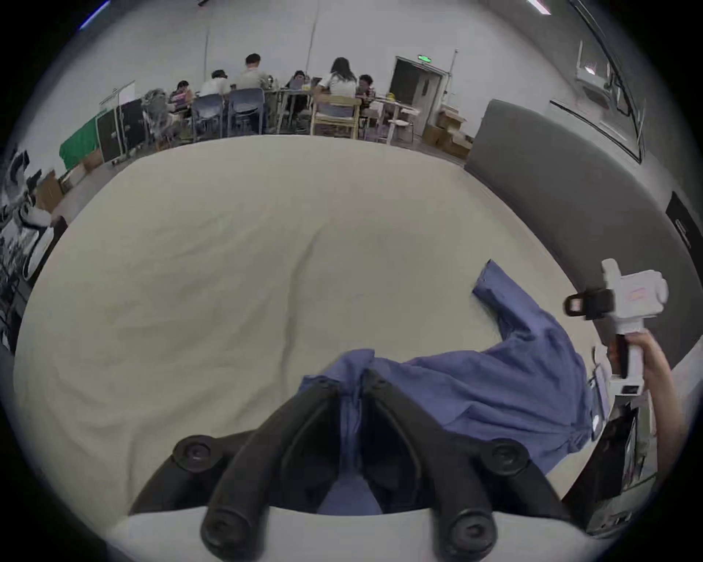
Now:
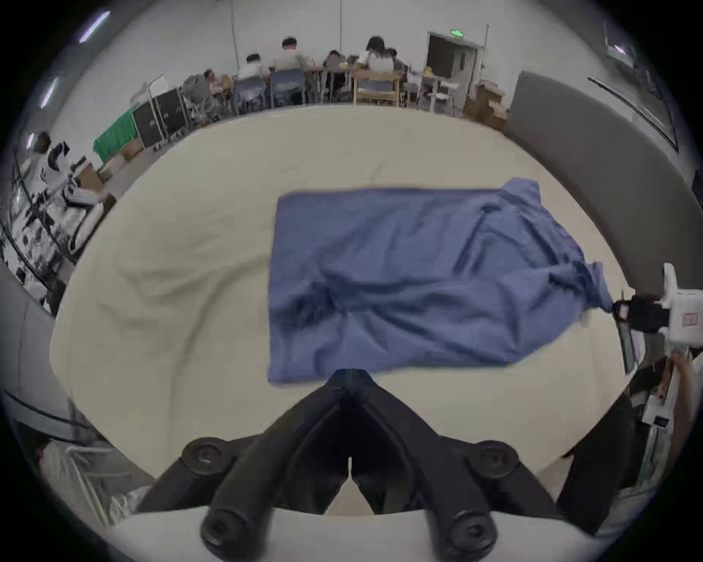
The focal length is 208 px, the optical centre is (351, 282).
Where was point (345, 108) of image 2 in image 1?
[298, 139]
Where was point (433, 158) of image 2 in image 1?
[386, 219]
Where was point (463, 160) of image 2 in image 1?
[423, 215]
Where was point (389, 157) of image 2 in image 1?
[327, 222]
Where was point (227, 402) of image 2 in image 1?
out of view
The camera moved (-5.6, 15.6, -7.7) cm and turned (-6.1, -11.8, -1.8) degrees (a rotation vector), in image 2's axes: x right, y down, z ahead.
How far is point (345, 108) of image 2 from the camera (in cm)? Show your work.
Same point in image 1: (298, 139)
Lens distortion: too large to triangulate
Estimated depth ≈ 82.9 cm
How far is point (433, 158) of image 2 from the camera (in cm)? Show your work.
Same point in image 1: (386, 219)
Lens distortion: too large to triangulate
Estimated depth ≈ 47.4 cm
